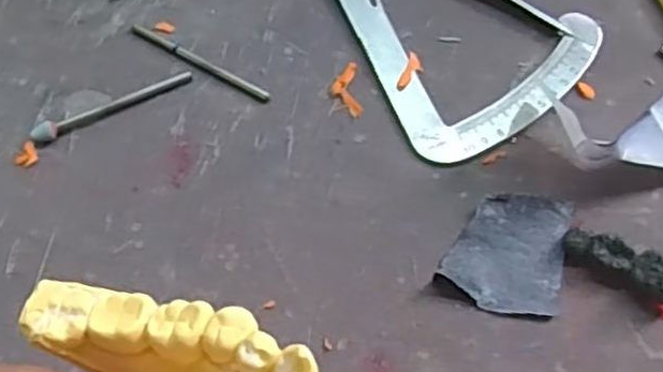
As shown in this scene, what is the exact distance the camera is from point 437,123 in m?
0.188

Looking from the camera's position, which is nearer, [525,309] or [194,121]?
[525,309]

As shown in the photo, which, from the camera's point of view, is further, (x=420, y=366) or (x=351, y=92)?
(x=351, y=92)

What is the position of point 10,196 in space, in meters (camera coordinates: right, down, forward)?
(-0.079, 0.003, 0.185)

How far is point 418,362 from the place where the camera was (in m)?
0.165

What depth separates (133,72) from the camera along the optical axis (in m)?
0.200

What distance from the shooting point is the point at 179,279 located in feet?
0.573

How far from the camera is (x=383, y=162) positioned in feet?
0.611

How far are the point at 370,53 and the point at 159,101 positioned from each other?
0.057 m

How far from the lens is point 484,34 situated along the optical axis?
0.202 meters

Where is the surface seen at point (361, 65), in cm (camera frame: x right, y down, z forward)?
(0.8, -3.2, 19.8)

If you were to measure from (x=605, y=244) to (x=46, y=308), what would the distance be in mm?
117

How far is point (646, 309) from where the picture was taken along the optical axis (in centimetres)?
16.9

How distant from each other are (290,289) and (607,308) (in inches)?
2.82

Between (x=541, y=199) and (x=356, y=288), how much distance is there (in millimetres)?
49

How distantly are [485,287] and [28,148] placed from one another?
116 mm

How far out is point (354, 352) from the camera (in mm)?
166

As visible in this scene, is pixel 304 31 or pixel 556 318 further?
pixel 304 31

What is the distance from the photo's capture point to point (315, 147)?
0.619 ft

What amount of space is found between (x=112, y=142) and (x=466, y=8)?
0.334ft

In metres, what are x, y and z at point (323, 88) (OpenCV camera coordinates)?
(-0.002, -0.026, 0.196)
